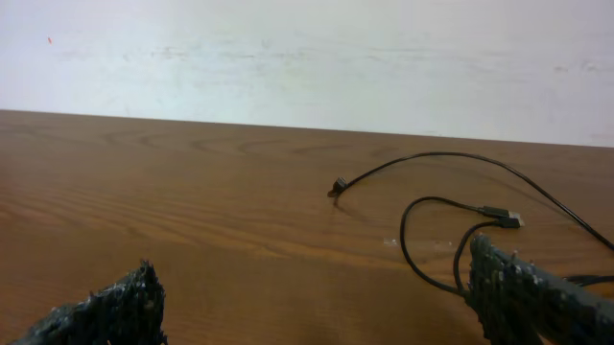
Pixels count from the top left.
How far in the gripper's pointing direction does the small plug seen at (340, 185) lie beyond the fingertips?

31.7 centimetres more.

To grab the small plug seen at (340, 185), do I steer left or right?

Right for the small plug seen at (340, 185).

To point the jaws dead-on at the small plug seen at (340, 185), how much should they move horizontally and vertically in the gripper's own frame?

Move the gripper 4.8 centimetres right and 12.8 centimetres down.

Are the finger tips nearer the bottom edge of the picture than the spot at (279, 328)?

No.

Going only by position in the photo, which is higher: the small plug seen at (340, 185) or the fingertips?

The small plug seen at (340, 185) is higher in the photo.

